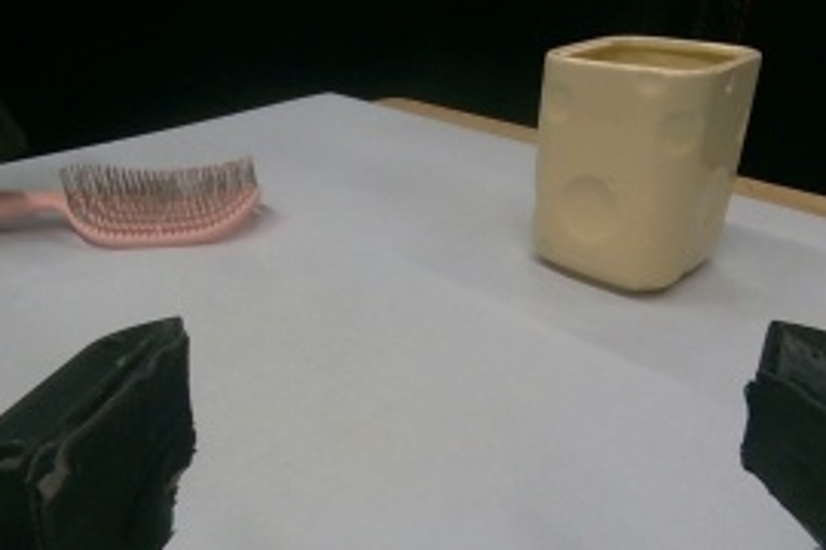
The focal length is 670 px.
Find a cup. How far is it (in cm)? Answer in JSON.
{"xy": [647, 96], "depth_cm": 28.2}
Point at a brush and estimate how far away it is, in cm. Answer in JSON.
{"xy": [126, 206], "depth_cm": 41.7}
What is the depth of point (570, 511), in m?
0.21
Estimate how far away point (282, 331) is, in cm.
31.5
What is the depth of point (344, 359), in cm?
29.3
